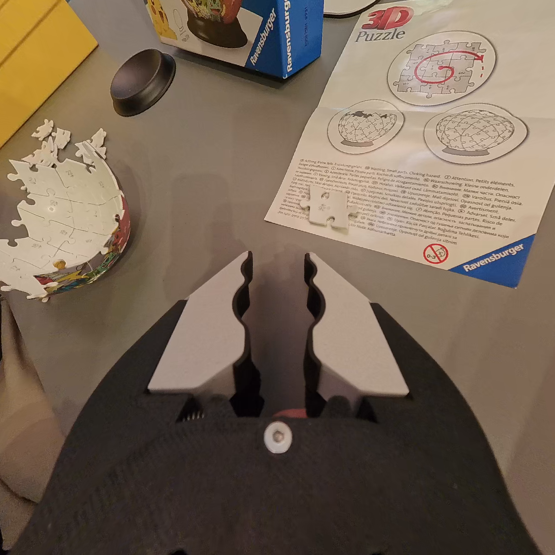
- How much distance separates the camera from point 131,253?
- 20.8 cm
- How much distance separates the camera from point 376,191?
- 15.3 cm
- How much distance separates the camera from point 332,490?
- 4.3 cm
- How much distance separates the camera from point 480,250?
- 12.5 cm
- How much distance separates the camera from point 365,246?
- 14.6 cm
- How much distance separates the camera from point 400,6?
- 18.8 cm
